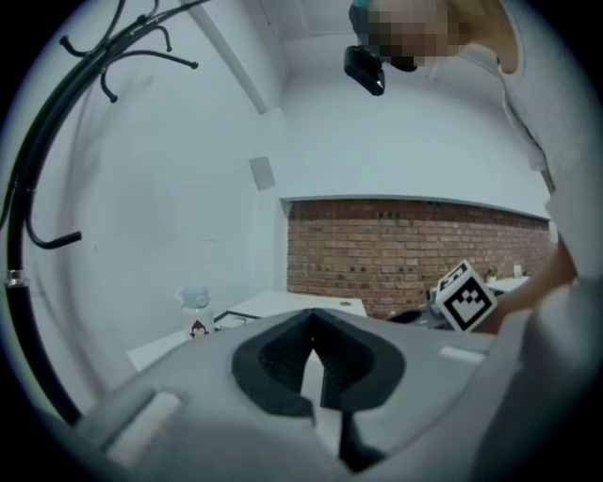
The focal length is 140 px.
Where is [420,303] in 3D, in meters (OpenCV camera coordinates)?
(0.825, 0.465, 0.797)

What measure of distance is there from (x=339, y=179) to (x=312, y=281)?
28.27 inches

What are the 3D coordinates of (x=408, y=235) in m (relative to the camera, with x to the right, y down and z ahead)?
(0.726, -0.021, 0.871)

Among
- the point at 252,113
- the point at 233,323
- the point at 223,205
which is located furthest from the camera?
the point at 252,113

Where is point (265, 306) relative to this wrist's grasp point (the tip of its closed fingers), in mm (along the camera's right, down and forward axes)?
(-192, 259, 495)

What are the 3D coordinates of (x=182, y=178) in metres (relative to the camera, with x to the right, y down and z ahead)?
(-0.457, -0.226, 0.407)

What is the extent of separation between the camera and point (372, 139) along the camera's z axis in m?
0.826

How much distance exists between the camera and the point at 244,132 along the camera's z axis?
0.725 metres

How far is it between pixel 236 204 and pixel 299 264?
1.901 ft

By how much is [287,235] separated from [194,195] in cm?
68.6

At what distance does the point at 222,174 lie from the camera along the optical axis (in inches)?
24.05

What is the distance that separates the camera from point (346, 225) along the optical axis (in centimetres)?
97.7

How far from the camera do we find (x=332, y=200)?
1.015 meters

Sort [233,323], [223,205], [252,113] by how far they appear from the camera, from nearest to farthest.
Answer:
[233,323] → [223,205] → [252,113]

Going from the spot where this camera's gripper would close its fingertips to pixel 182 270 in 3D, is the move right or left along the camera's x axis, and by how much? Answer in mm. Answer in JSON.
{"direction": "left", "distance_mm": 461}

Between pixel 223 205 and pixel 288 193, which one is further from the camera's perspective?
pixel 288 193

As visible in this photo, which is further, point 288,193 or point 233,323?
point 288,193

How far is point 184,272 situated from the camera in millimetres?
428

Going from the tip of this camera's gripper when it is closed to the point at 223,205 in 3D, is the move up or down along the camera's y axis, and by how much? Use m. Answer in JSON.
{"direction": "up", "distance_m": 0.217}

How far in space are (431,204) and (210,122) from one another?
4.811 feet

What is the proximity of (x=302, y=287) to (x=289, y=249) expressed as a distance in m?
0.294

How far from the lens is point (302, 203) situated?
1.060 meters

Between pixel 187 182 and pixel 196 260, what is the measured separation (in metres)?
0.310

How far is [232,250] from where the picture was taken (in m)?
0.699

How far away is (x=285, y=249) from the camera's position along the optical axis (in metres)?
1.029

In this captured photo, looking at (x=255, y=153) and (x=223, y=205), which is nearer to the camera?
(x=223, y=205)

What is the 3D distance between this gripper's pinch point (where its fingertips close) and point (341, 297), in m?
0.931
